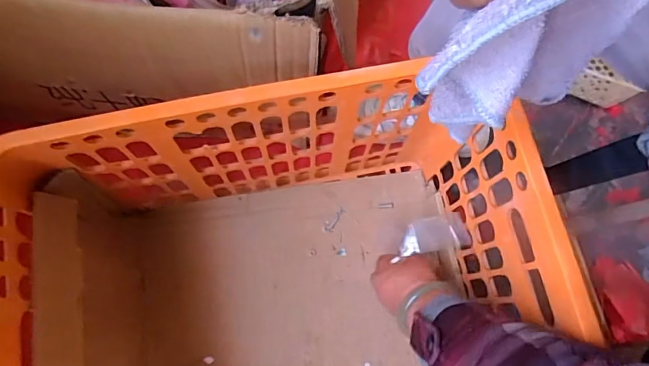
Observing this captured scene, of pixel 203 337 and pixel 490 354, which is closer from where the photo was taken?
pixel 490 354

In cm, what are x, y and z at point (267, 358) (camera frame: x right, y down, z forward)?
(-7.6, 23.2, 59.6)

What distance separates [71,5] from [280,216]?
35.7 centimetres

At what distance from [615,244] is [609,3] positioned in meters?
0.551

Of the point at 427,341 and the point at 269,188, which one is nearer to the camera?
the point at 427,341

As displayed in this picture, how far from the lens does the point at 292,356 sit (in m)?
0.597

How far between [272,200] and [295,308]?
0.498ft

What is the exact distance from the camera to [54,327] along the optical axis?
398mm

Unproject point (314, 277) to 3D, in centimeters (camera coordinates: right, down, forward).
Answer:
(-1.3, 13.1, 62.2)

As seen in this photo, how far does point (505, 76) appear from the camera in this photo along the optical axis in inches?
8.77

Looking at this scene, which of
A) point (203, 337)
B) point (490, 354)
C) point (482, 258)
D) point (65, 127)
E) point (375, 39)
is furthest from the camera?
point (375, 39)

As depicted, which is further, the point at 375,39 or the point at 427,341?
the point at 375,39

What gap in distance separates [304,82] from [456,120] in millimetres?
162

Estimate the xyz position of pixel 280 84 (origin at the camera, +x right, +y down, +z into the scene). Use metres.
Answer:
(-0.039, -0.086, 0.395)

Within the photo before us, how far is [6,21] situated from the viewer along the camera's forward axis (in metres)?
0.415

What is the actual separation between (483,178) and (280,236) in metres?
0.294

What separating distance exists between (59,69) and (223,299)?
0.342 m

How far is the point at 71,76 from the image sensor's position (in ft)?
1.615

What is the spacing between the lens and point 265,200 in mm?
641

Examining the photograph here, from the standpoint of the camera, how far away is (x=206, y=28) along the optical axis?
1.329ft

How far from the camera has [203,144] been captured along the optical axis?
0.467 metres

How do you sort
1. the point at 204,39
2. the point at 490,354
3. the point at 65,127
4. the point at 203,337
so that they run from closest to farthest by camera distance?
1. the point at 490,354
2. the point at 65,127
3. the point at 204,39
4. the point at 203,337

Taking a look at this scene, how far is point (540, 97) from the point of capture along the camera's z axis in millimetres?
293
